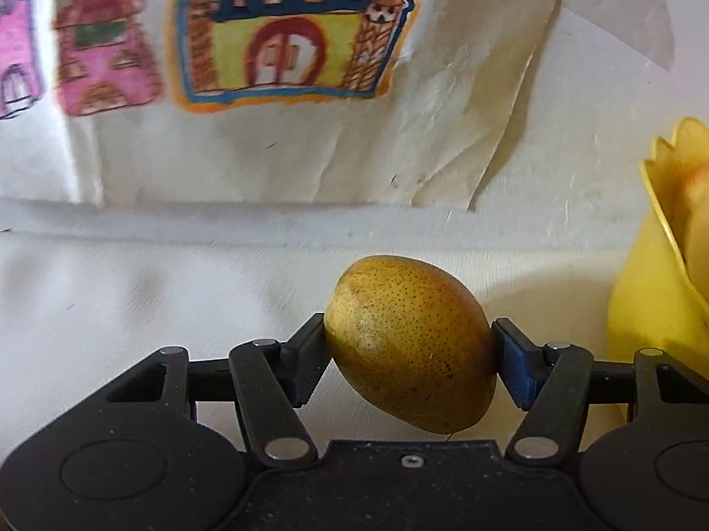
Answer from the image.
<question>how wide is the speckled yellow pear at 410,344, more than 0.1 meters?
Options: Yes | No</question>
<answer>No</answer>
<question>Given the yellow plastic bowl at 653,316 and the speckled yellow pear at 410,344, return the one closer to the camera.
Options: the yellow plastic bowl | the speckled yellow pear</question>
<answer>the speckled yellow pear</answer>
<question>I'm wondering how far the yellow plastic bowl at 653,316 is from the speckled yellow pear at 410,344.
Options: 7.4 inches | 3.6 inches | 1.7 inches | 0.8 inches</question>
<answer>3.6 inches</answer>
